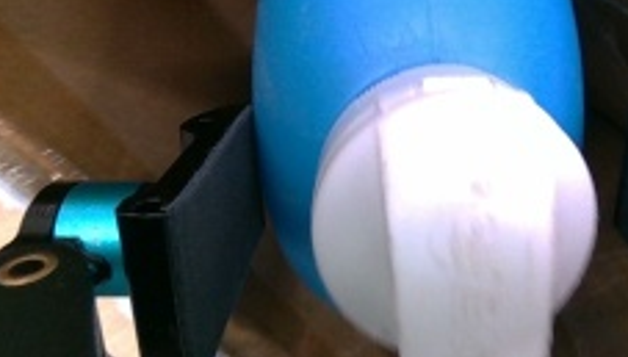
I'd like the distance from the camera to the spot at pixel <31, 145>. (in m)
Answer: 0.099 meters
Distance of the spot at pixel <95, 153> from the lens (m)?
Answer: 0.111 meters
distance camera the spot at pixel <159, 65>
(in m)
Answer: 0.159 meters
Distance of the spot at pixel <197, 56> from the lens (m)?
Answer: 0.189 meters
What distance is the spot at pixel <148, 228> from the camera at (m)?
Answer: 0.071 meters
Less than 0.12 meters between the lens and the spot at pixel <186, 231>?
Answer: yes
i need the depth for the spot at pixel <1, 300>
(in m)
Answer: 0.066 meters
